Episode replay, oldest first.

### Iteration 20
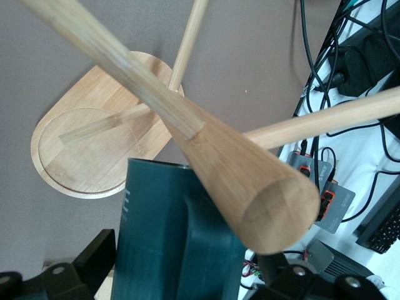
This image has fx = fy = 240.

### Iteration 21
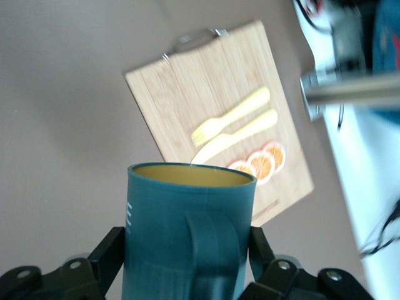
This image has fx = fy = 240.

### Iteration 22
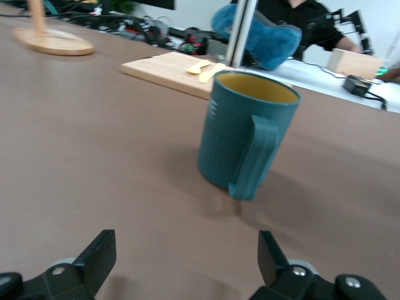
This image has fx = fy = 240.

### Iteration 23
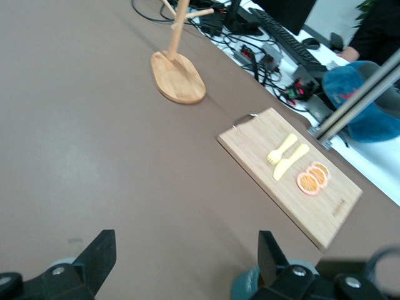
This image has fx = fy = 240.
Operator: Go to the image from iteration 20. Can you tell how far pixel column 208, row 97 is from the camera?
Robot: 34.7 centimeters
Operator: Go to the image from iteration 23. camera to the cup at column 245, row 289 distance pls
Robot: 34.8 centimeters
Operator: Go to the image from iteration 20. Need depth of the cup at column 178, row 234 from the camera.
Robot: 10.3 centimeters
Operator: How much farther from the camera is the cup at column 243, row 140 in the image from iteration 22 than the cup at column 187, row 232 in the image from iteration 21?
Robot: 8.9 centimeters
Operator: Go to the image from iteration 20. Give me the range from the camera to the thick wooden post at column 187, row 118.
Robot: 9.5 centimeters
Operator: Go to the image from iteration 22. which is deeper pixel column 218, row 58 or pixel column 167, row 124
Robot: pixel column 218, row 58
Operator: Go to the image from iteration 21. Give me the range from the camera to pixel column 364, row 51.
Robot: 43.7 centimeters
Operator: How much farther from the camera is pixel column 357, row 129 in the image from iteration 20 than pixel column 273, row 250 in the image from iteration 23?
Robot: 34.5 centimeters
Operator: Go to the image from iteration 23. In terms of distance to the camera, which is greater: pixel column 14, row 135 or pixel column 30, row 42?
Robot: pixel column 30, row 42
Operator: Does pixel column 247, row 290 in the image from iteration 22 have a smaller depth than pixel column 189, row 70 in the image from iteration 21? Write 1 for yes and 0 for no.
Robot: 1
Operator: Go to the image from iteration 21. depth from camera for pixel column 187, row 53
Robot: 35.8 centimeters
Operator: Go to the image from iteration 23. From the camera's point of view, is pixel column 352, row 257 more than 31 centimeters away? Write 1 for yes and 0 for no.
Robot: 1
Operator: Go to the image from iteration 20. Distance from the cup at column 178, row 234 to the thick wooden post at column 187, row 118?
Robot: 4.9 centimeters
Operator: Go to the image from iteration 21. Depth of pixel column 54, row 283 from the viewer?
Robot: 10.4 centimeters
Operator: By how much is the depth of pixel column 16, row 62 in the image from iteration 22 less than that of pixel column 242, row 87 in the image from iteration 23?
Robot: 34.8 centimeters
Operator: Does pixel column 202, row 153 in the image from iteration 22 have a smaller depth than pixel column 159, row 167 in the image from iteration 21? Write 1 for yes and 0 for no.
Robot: 0
